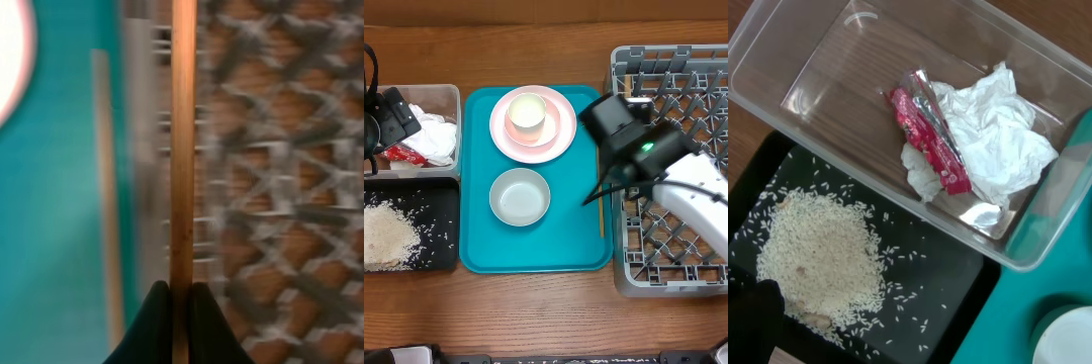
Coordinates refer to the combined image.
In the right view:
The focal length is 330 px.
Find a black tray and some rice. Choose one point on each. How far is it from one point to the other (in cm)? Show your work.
Black tray: pixel (940, 273), depth ≈ 36.3 cm
Rice: pixel (824, 253), depth ≈ 35.4 cm
Gap across the image ≈ 12.8 cm
Depth gap = 36.3 - 35.4 = 0.9 cm
Straight-line distance = sqrt(gap across the image^2 + depth gap^2) = sqrt(12.8^2 + 0.9^2) = 12.8 cm
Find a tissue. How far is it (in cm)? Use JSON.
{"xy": [996, 132], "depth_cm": 33.7}
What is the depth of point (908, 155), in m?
0.352
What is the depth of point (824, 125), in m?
0.367
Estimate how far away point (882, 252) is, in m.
0.359
